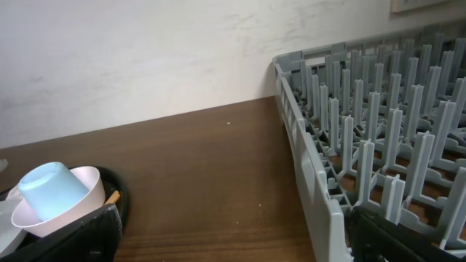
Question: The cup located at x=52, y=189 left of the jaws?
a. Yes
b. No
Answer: a

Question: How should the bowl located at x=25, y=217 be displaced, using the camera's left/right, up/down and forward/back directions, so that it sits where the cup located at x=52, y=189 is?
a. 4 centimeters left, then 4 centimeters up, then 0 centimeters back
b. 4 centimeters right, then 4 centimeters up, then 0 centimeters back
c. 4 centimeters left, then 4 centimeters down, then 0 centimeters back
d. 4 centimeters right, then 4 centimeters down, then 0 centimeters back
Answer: b

